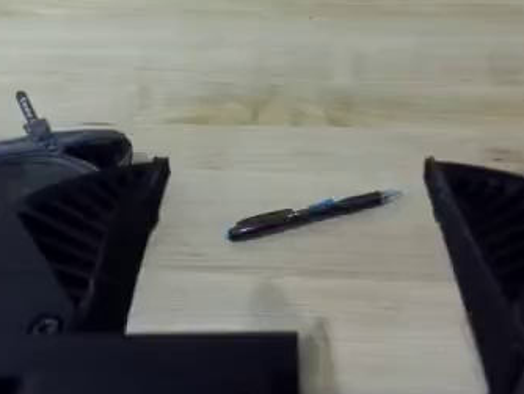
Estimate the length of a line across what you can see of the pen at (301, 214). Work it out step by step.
Physical size: about 14.1 cm
Endpoints: (228, 233), (396, 190)
Apparent size = sqrt((396 - 228)^2 + (233 - 190)^2) = 173 px
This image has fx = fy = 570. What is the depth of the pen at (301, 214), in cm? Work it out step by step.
Depth = focal length * physical size / apparent size = 570 * 14.1 / 173 = 46.5 cm
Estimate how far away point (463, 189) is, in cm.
15.8
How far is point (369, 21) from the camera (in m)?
0.580
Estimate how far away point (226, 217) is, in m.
0.480
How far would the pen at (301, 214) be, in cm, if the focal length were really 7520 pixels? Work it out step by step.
Depth = focal length * physical size / apparent size = 7520 * 14.1 / 173 = 612.9 cm
